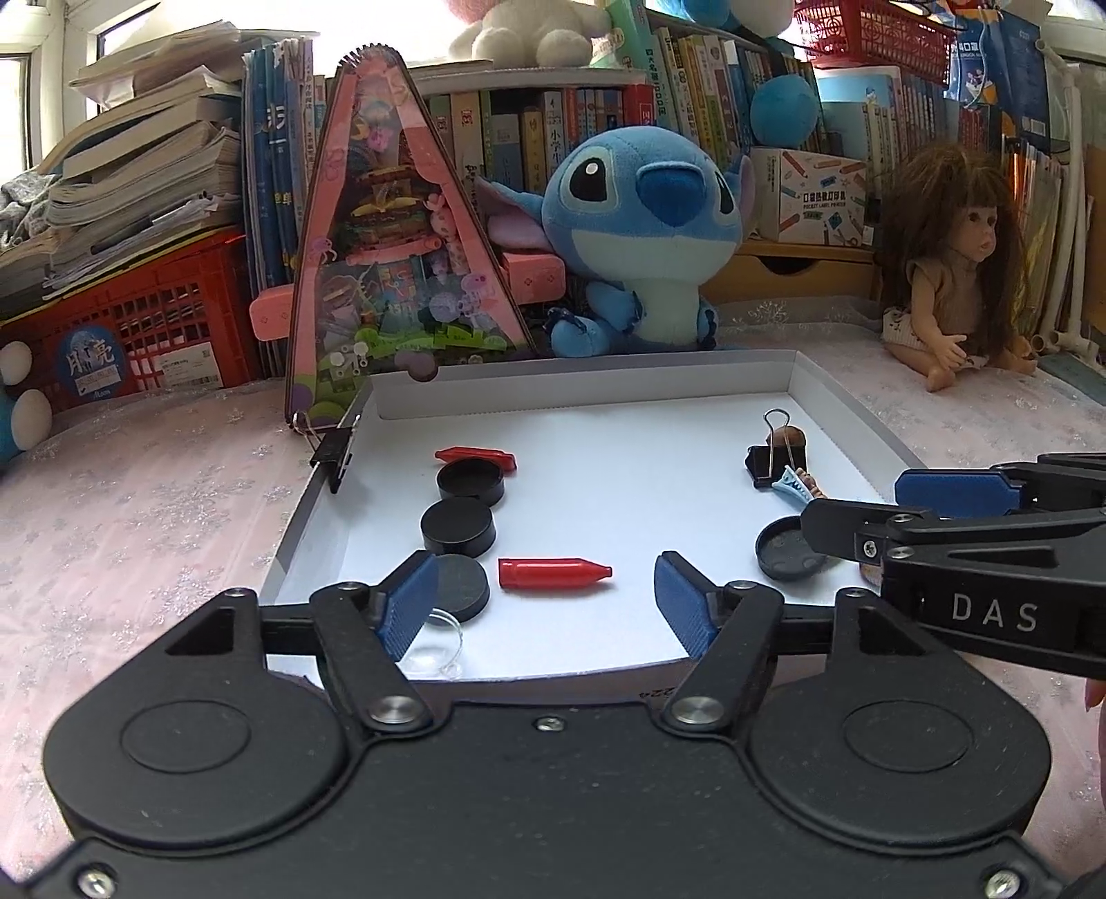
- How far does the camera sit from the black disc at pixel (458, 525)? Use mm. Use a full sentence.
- From the lens, the black disc at pixel (458, 525) is about 230 millimetres away.
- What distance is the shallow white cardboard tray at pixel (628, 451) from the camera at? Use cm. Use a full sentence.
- The shallow white cardboard tray at pixel (628, 451) appears at a camera distance of 30.0 centimetres.
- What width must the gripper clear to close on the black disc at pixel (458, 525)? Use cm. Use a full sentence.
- The real width of the black disc at pixel (458, 525) is roughly 3.4 centimetres.
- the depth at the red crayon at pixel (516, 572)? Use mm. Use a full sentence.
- In camera coordinates, the red crayon at pixel (516, 572) has a depth of 208 millimetres.
